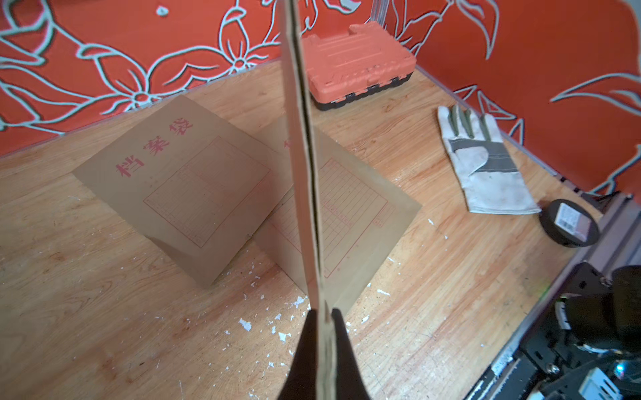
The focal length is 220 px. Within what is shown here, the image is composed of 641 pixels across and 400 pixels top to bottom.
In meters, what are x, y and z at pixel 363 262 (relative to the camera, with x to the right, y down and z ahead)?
(0.061, 0.102, 0.353)

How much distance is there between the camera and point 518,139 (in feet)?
1.848

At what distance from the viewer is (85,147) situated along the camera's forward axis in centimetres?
42.8

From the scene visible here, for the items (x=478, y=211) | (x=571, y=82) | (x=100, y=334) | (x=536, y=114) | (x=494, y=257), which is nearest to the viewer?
(x=100, y=334)

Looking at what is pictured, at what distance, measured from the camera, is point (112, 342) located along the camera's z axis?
289 mm

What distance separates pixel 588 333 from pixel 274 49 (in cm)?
77.9

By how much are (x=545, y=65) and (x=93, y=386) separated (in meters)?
0.888

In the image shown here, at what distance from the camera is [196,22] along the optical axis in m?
0.465

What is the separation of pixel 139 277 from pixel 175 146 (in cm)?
23.0

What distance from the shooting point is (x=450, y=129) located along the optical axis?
0.498 m

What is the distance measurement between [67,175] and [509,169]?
0.832m

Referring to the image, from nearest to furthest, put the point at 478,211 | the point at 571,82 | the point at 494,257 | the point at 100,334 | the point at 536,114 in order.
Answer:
1. the point at 100,334
2. the point at 494,257
3. the point at 478,211
4. the point at 571,82
5. the point at 536,114

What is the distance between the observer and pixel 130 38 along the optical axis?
0.423 metres

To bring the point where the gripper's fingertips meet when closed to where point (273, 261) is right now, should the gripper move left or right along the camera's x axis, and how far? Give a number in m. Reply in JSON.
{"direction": "left", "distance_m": 0.080}

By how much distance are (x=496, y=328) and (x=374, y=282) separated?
0.182m

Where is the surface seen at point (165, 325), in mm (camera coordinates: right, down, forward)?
(-214, 166, 301)

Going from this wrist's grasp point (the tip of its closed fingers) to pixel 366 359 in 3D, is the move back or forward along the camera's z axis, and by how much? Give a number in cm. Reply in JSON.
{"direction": "forward", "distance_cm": 20.3}

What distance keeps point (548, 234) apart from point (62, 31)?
0.890 meters

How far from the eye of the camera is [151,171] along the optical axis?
0.408m

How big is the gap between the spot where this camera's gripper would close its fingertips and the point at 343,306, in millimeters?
250

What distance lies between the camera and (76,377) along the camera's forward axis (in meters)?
0.271

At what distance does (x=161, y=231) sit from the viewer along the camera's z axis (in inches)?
14.08

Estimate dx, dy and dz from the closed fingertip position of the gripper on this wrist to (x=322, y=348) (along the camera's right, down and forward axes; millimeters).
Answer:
(-1, 25, 21)

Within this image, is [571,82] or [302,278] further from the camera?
[571,82]

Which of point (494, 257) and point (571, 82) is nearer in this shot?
point (494, 257)

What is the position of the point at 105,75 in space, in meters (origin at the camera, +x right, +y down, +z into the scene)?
(-0.429, -0.216, 0.438)

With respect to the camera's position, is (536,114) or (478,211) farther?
(536,114)
